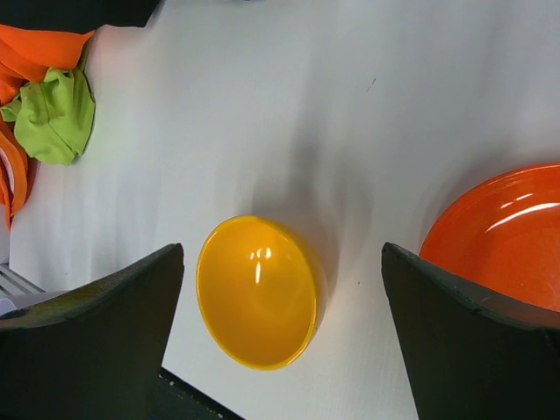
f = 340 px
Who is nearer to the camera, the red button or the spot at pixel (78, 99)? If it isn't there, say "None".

None

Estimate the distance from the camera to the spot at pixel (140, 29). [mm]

approx. 410 millimeters

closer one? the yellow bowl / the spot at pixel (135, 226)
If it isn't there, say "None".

the yellow bowl

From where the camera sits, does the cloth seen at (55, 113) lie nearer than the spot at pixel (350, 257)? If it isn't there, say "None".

nope

